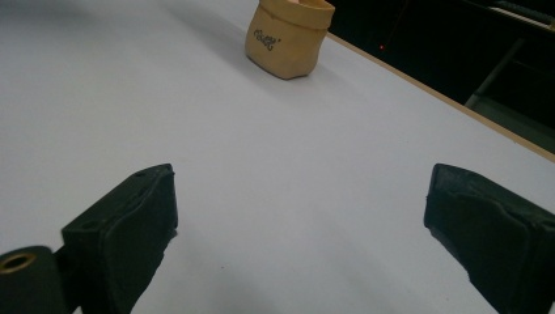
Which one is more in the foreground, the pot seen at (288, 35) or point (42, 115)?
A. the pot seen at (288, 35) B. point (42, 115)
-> B
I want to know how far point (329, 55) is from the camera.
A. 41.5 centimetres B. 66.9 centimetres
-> A
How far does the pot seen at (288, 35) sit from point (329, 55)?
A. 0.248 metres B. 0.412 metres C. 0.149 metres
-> C
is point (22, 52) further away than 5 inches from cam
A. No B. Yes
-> B
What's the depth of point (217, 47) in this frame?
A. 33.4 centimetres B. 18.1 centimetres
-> A
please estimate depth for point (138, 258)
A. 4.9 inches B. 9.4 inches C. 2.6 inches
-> C
